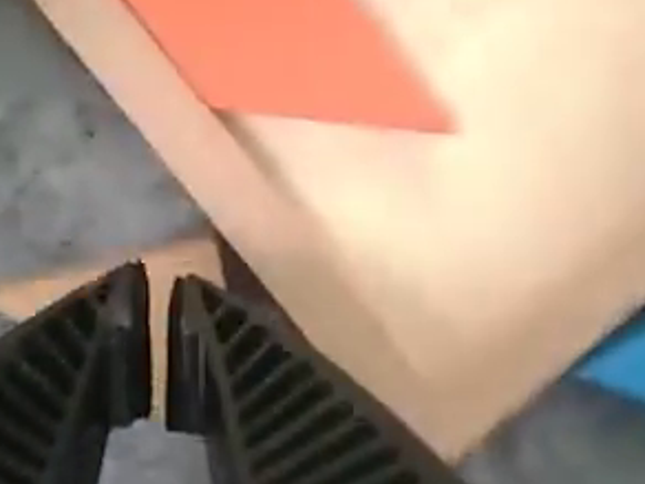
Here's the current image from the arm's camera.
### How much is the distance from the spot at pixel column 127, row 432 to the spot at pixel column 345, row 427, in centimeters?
6.0 cm

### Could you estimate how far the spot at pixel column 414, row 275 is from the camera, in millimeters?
151 mm

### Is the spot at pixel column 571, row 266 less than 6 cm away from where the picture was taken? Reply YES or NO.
NO

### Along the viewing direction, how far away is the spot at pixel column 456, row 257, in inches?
6.0 in

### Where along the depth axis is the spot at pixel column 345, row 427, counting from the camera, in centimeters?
10.1 cm

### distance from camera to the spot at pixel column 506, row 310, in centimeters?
15.4 cm

